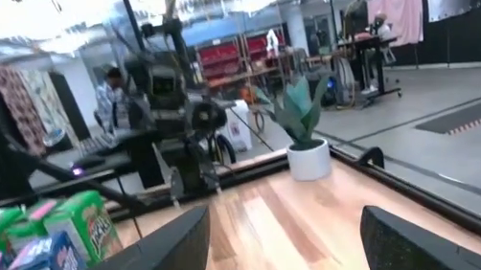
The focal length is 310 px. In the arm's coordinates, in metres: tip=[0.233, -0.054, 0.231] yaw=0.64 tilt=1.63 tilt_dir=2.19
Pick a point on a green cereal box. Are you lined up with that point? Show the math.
Green cereal box: at (79, 217)
Where the gripper would land if lowered straight down: below the picture
Offset right in the picture ≈ -0.271 m
Offset up in the picture ≈ 0.272 m
Picture right, in the arm's axes = (cos(yaw), sin(yaw)) = (cos(0.64), sin(0.64)) = (0.802, 0.597)
Picture up, in the arm's axes = (-sin(yaw), cos(yaw)) = (-0.597, 0.802)
Move = offset right × picture right + offset up × picture up = -0.271 × (0.802, 0.597) + 0.272 × (-0.597, 0.802) = (-0.380, 0.056) m
Target = tip + move = (0.233, -0.054) + (-0.380, 0.056) = (-0.147, 0.002) m
Distance to move = √((-0.380)² + 0.056²) = 0.384 m
Lined up (within 0.02 m)? 0.384 ≥ 0.02, so no
